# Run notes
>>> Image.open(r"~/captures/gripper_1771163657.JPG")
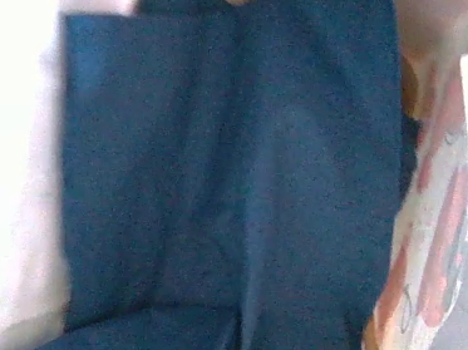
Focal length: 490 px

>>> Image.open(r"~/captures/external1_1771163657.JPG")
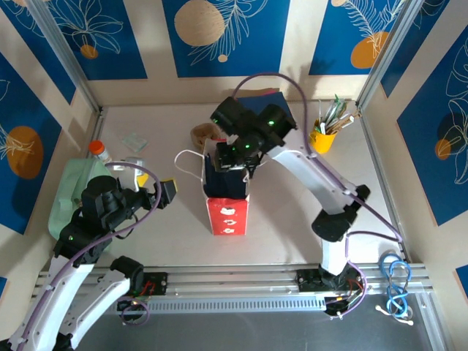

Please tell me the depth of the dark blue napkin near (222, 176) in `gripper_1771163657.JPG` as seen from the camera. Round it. 20 cm
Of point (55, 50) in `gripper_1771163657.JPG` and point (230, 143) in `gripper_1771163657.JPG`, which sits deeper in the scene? point (230, 143) in `gripper_1771163657.JPG`
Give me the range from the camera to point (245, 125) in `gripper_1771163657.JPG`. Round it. 20 cm
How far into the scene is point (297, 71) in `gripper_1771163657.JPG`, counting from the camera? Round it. 20 cm
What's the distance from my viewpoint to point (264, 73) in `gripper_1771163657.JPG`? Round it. 20 cm
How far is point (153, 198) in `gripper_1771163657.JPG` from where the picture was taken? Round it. 19 cm
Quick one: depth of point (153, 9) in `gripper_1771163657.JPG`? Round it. 18 cm
